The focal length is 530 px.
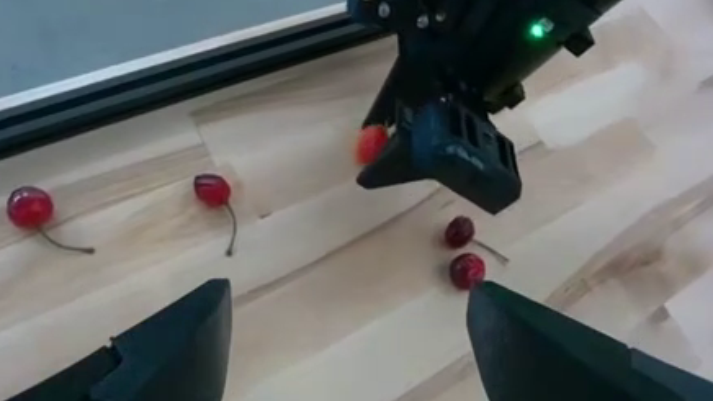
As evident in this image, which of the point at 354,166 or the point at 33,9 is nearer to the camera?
the point at 354,166

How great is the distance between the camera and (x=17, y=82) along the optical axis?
46.37 inches

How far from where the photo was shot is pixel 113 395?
0.190ft

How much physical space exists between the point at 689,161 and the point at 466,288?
0.843ft

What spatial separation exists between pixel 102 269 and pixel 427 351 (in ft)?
0.650

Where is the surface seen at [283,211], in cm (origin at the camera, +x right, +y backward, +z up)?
(-4.7, -33.6, -0.7)

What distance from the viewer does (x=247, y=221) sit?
0.325 m

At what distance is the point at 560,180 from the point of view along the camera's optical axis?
416mm

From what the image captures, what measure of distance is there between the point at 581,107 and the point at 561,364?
16.62 inches

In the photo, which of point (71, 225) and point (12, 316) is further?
point (71, 225)

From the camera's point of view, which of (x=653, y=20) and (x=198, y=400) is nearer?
(x=198, y=400)

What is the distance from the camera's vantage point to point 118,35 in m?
1.318

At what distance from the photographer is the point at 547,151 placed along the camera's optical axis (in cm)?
42.5

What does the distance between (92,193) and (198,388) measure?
10.28 inches

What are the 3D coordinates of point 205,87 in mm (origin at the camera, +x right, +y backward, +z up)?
(-103, -351, 76)

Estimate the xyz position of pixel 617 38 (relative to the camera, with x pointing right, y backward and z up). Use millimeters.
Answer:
(236, -509, 148)

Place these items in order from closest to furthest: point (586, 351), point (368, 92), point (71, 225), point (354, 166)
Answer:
point (586, 351) < point (71, 225) < point (354, 166) < point (368, 92)

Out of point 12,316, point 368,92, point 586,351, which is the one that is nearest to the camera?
point 586,351

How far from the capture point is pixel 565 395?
0.076 m

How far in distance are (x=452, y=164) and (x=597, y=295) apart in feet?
0.677

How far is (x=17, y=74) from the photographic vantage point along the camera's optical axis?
3.894ft

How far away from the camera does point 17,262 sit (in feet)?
0.898

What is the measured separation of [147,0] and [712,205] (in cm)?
137.8
